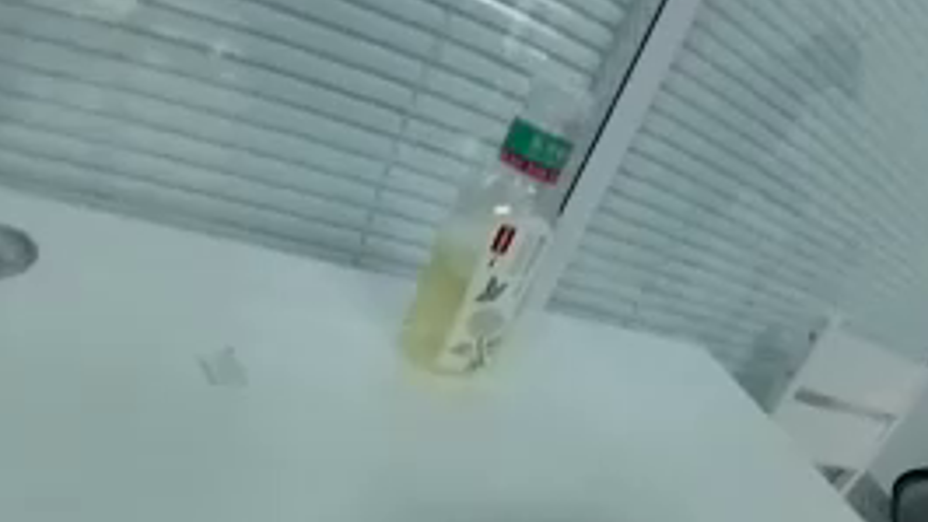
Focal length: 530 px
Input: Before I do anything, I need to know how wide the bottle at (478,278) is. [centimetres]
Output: Best guess: 5.8 centimetres.
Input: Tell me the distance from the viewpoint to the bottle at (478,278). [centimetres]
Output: The bottle at (478,278) sits about 31.8 centimetres away.
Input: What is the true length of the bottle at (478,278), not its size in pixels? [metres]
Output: 0.187 metres, roughly.
